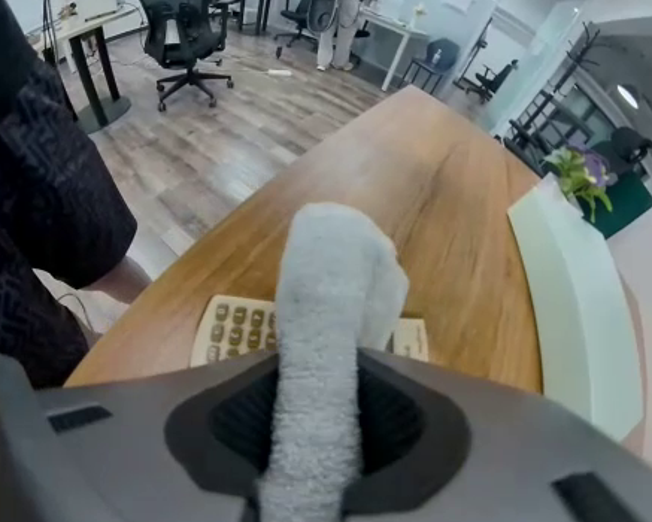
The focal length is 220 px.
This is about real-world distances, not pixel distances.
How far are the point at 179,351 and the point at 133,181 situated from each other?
49.08 inches

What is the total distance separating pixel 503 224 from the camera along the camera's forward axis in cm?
25.7

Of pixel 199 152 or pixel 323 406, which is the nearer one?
pixel 323 406

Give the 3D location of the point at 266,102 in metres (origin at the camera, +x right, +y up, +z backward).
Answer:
(-0.443, 1.154, -1.377)

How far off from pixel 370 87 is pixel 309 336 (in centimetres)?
265.7

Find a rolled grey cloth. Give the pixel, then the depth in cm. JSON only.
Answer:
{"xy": [321, 343], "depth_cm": 9.7}

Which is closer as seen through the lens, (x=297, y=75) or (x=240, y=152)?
(x=240, y=152)

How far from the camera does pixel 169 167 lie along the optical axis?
37.93 inches

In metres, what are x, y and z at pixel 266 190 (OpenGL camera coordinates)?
(-0.052, 0.061, -0.184)

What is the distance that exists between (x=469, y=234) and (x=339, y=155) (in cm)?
17.0

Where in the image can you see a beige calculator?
(233, 331)

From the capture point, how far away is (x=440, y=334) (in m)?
0.170

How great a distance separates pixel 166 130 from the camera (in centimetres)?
105.2

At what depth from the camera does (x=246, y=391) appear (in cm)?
7.4

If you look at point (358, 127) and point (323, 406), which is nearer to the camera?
point (323, 406)

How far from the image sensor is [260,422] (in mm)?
82

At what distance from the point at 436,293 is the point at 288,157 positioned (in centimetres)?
122.2

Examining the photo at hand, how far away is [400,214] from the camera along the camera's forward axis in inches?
8.34

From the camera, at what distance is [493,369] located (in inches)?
6.59
